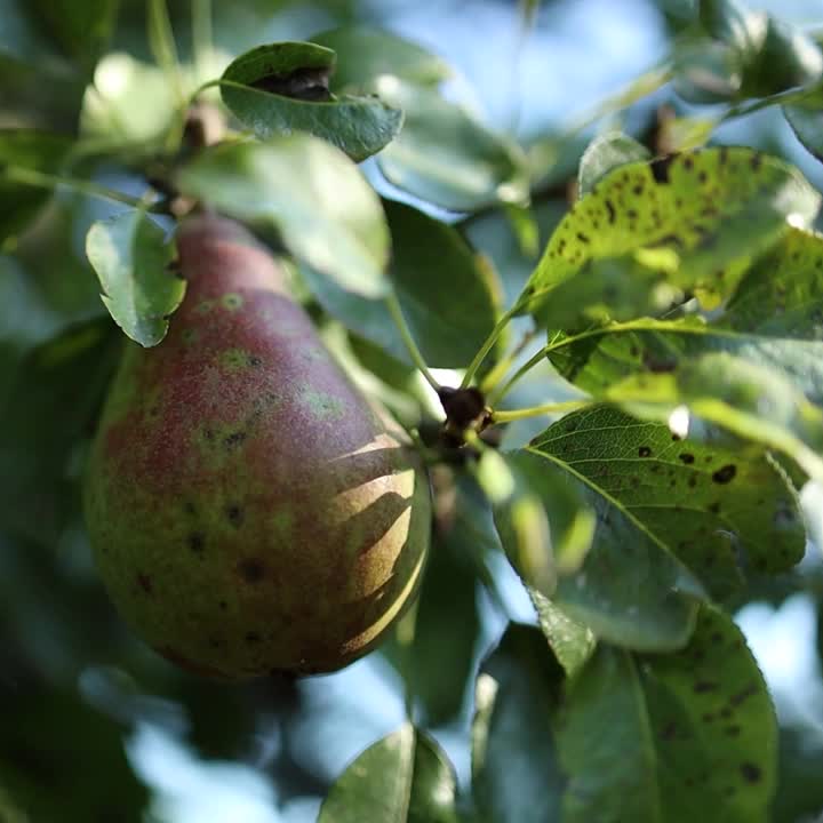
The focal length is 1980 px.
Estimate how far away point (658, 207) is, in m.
0.38
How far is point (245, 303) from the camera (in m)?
0.43
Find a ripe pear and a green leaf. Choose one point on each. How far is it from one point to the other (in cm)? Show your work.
Ripe pear: at (250, 482), depth ≈ 39.1 cm
Green leaf: at (775, 333), depth ≈ 37.4 cm
Gap in the image plane ≈ 10.3 cm
Depth gap = 39.1 − 37.4 = 1.7 cm
Straight-line distance = √(gap in the image plane² + depth gap²) = √(10.3² + 1.7²) = 10.4 cm
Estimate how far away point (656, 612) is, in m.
0.39
